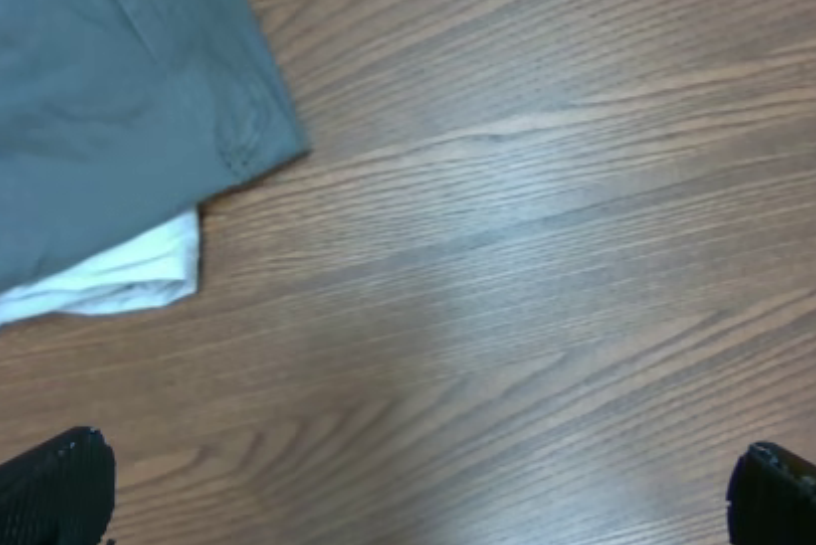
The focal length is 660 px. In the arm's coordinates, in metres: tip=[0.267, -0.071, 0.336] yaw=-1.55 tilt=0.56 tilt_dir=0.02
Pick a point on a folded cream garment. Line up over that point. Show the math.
Folded cream garment: pixel (83, 284)
Where the gripper would land: (424, 340)
Gap right in the image ≈ -0.209 m
Gap up in the image ≈ 0.034 m
Image right, in the arm's axes = (cos(yaw), sin(yaw)) = (cos(-1.55), sin(-1.55)) = (0.021, -1.000)
Image up, in the arm's axes = (-sin(yaw), cos(yaw)) = (1.000, 0.021)
Move = gap right × image right + gap up × image up = -0.209 × (0.021, -1.000) + 0.034 × (1.000, 0.021) = (0.030, 0.210) m
Goal = tip + move = (0.267, -0.071) + (0.030, 0.210) = (0.297, 0.139) m
Distance to move = √(0.030² + 0.210²) = 0.212 m
Lined up before moving (within 0.02 m)? 0.212 ≥ 0.02, so no
